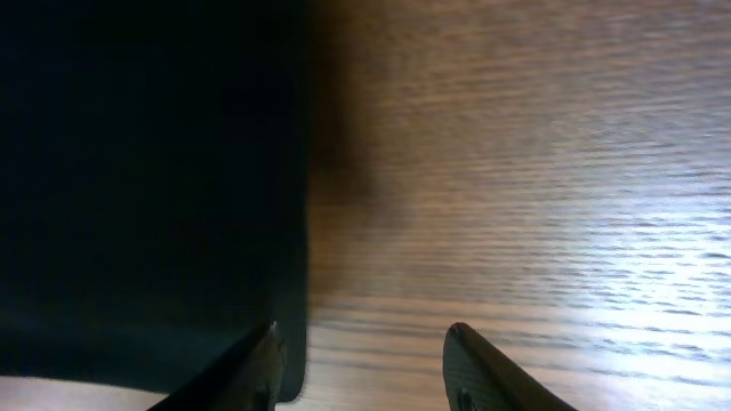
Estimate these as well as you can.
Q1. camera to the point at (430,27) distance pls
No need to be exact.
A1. about 9 centimetres

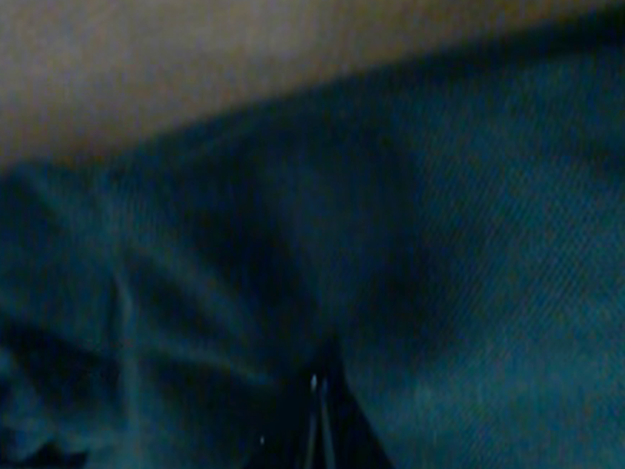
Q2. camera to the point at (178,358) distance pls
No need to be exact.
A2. about 16 centimetres

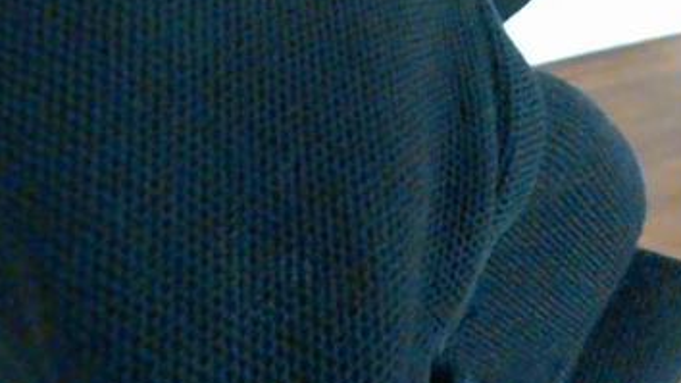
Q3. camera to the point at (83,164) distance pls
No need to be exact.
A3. about 6 centimetres

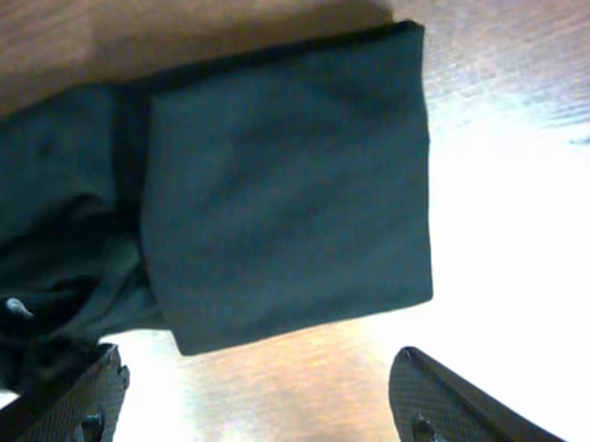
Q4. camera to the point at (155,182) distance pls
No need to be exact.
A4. about 21 centimetres

